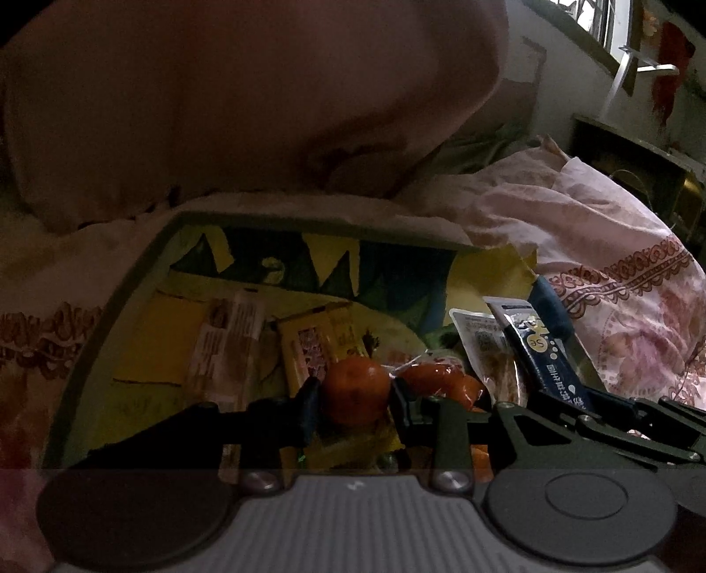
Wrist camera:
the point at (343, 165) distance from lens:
49 centimeters
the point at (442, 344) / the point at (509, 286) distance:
11 centimeters
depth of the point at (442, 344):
25 centimeters
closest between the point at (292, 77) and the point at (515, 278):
the point at (515, 278)
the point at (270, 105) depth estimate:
40 centimeters
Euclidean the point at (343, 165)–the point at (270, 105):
16 centimeters
